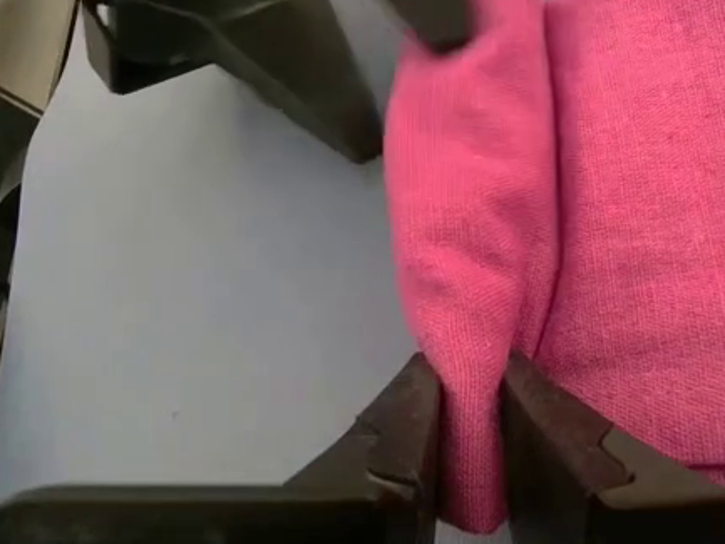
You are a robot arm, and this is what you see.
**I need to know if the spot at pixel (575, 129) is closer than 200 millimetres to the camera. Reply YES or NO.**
YES.

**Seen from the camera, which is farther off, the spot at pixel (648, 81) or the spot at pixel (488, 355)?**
The spot at pixel (648, 81).

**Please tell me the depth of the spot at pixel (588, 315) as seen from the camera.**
About 96 millimetres.

